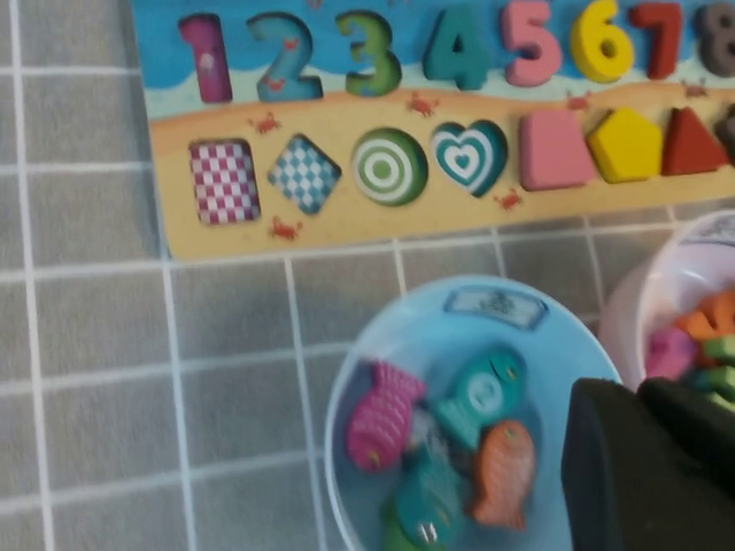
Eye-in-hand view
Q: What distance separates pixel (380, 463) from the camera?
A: 26.7 cm.
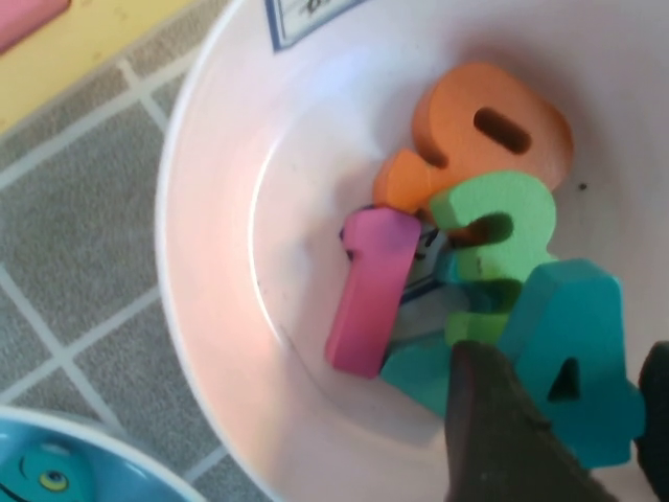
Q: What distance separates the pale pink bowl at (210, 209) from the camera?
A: 12.7 cm.
